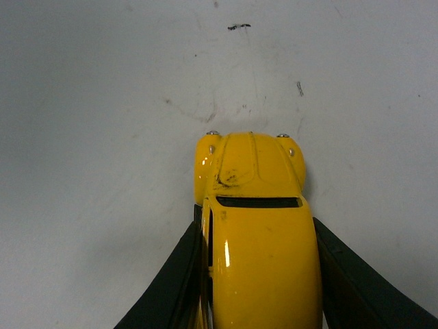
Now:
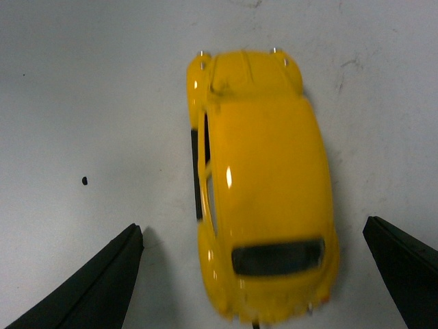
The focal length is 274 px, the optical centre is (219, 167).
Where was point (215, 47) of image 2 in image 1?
[169, 157]
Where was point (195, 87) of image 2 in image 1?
moved
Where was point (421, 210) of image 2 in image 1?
out of view
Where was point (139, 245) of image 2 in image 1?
on the gripper
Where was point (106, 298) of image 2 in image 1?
on the gripper
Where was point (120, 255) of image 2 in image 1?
on the gripper
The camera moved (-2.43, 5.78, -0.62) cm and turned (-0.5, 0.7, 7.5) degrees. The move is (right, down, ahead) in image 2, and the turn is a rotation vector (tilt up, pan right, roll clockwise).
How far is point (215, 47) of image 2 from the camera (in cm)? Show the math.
Same point in image 1: (169, 157)
Lens distortion: small
Without the rotation = (169, 157) rotated by (0.5, -0.7, -7.5) degrees = (164, 161)
Shift in y = 161 − 47 = 114 px
Pixels from centre = 161 − 167 = -6 px
Depth = (focal length × move down − pixels from centre × move ahead) ÷ shift = (274 × 5.78 − (-6) × (-0.62)) ÷ 114 = (1583.72 − 3.72) ÷ 114 = 1580 ÷ 114 = 13.9 cm
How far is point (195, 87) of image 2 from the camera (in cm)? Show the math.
Same point in image 1: it moved, so can't triangulate
Estimated depth ≈ 10.2 cm
